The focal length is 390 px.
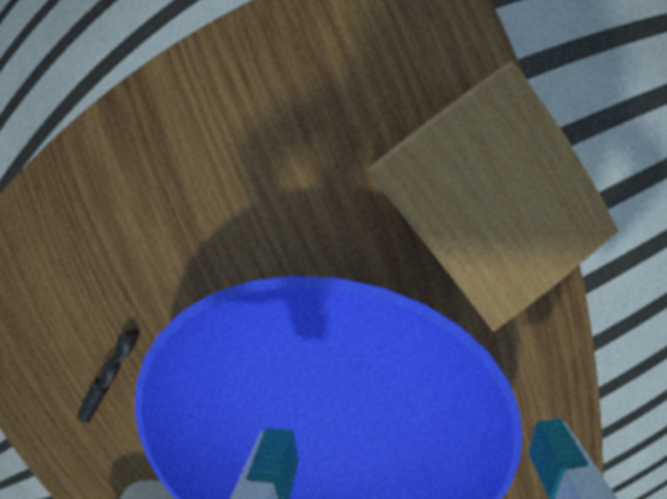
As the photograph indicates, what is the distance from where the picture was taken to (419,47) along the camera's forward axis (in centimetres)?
12.2

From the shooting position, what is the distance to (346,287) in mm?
106

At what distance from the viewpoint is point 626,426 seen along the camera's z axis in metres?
0.146

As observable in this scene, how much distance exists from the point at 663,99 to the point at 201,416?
0.240 m

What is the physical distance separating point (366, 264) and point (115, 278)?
0.111m

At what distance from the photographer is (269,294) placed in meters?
0.122

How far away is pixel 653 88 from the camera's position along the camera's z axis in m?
0.112

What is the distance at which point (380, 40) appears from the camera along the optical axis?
4.86 inches

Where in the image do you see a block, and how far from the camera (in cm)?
[498,195], 9.1 cm

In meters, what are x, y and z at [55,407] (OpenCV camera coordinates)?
(-0.173, 0.089, 0.182)

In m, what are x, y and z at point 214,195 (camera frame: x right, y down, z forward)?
(-0.045, -0.021, 0.142)

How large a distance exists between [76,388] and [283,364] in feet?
0.428

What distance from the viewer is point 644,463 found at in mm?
151

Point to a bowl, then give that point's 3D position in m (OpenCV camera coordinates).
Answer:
(350, 408), at (0.006, 0.066, 0.152)

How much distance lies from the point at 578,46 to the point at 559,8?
1.7cm

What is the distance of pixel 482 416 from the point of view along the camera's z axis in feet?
0.423
